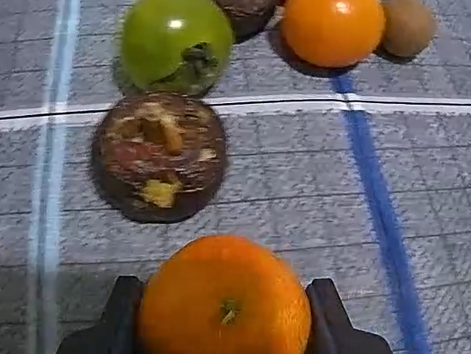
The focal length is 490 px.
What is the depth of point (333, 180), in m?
0.15
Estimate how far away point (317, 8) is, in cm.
16.0
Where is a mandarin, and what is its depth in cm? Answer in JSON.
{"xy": [226, 318], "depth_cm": 9.7}
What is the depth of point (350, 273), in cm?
13.8
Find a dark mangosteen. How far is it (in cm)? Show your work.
Position in the image: (159, 155)
Opposite edges: (91, 158), (227, 158)
Size in the image = 227 − 91 = 136 px
True size ≈ 3.8 cm
Depth = focal length × true size ÷ size in the image = 490 × 3.8 ÷ 136 = 13.7 cm
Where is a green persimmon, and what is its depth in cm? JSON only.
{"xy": [177, 38], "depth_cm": 14.3}
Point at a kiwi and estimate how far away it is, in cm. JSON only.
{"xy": [407, 24], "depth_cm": 17.4}
